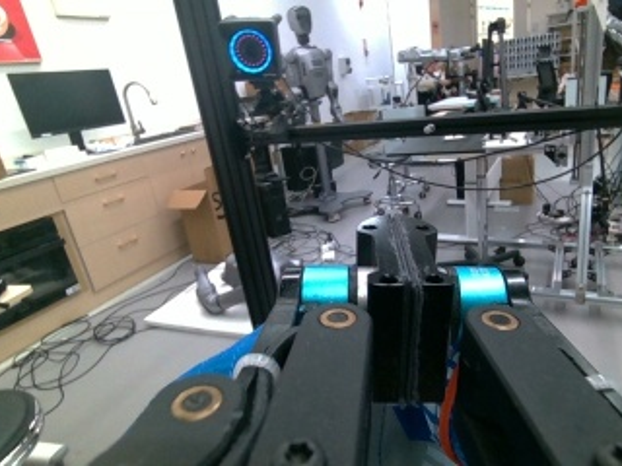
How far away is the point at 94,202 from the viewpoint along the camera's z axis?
2.634 metres

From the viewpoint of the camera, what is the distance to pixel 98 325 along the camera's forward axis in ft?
8.007

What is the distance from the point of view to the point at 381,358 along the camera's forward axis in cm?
8.7

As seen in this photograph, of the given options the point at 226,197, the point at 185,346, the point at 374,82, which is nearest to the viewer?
the point at 226,197

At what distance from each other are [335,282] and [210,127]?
3.799 ft

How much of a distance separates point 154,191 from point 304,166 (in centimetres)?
140.2

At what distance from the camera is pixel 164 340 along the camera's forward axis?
2.169 m

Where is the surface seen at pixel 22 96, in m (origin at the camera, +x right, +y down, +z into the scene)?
(-1.696, -0.811, 2.656)

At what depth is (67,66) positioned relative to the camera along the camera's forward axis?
2902 mm

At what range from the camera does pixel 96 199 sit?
2.640 metres

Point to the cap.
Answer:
[232, 366]

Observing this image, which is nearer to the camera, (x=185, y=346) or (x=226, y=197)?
(x=226, y=197)

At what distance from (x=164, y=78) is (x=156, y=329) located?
2.144 meters

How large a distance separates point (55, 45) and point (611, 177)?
3602 millimetres

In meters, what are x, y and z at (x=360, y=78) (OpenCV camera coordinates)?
(0.559, -1.719, 4.653)

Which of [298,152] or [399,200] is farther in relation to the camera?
[298,152]

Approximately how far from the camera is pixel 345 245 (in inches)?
114.60

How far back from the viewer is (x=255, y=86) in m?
1.045
